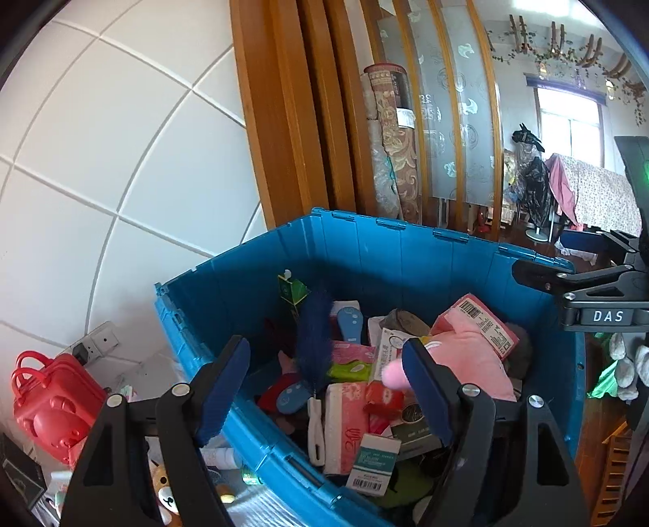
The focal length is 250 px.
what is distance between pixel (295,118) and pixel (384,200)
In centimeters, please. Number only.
52.8

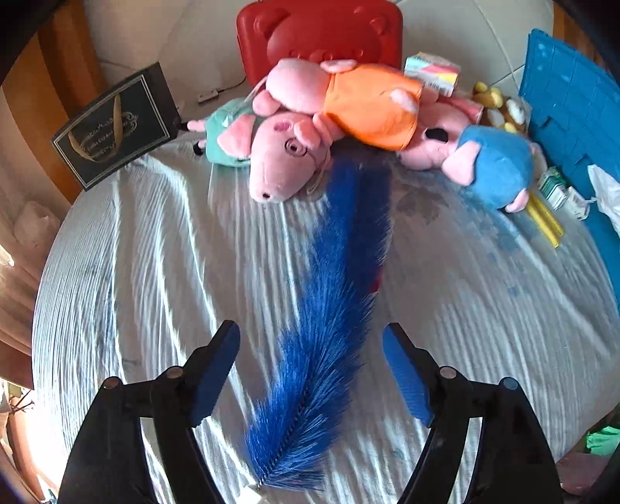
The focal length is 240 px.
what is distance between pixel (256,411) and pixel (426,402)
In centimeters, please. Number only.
14.5

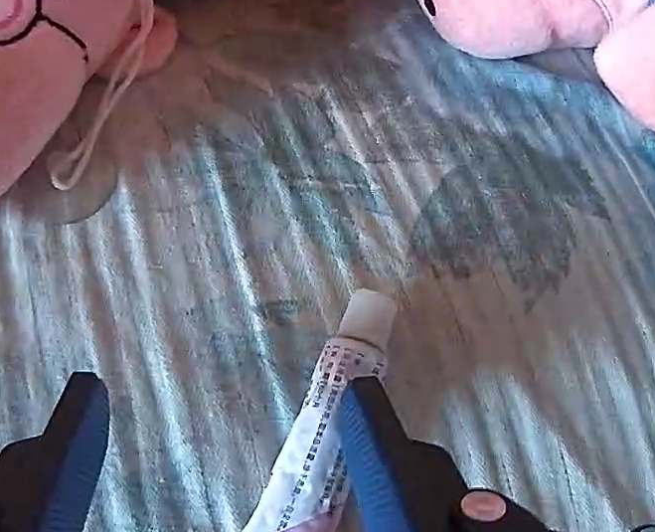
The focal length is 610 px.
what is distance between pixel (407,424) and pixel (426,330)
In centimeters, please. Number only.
2.4

